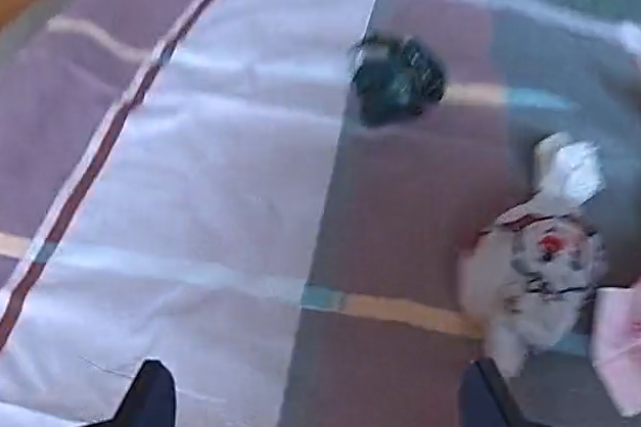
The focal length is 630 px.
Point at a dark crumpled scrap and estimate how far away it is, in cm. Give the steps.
Position in the image: (393, 77)
Endpoints: (389, 35), (406, 120)
Apparent span = √((406 - 389)² + (120 - 35)²) = 87 px
True span ≈ 5.9 cm
Distance = focal length · true span / apparent span = 630 · 5.9 / 87 = 42.7 cm
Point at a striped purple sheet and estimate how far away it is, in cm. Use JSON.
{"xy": [178, 174], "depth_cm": 38.1}
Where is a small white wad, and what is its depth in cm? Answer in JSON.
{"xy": [566, 163], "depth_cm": 37.3}
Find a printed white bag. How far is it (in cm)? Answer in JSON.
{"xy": [536, 276], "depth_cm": 29.7}
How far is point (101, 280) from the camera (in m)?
0.321
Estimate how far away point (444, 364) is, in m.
0.306
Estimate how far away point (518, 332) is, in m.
0.290
